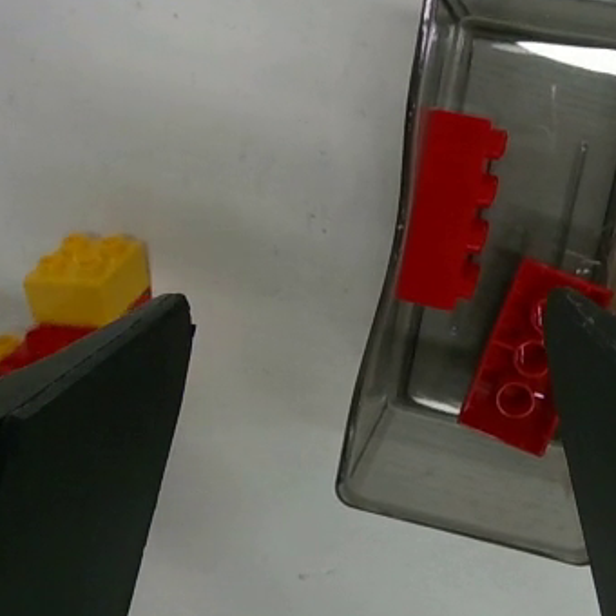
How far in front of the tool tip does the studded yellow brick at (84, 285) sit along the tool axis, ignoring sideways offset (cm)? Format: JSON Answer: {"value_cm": 6.4}
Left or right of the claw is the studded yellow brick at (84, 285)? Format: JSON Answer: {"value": "left"}
